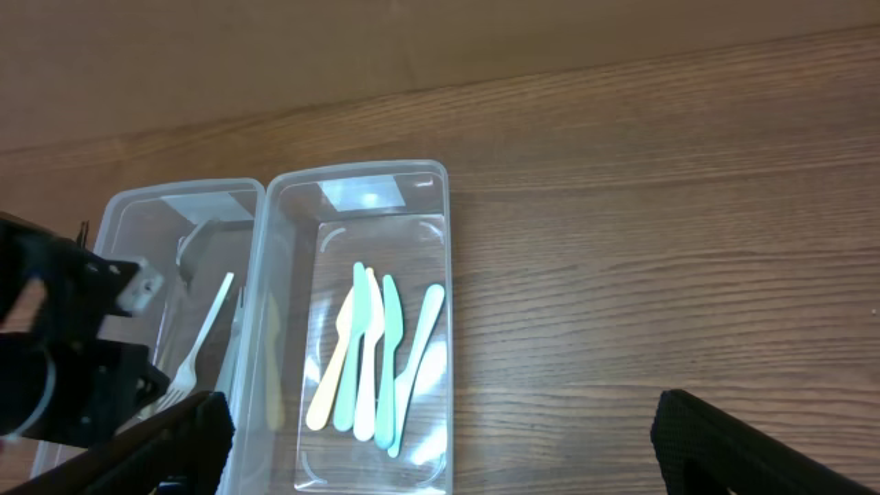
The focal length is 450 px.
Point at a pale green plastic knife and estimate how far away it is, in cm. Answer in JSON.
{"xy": [392, 300], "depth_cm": 47.8}
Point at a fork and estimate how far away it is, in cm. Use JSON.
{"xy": [182, 385], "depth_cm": 49.3}
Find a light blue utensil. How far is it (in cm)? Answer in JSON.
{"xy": [435, 294], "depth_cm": 47.6}
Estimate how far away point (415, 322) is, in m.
0.473
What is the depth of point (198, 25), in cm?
48.3
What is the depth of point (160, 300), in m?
0.539
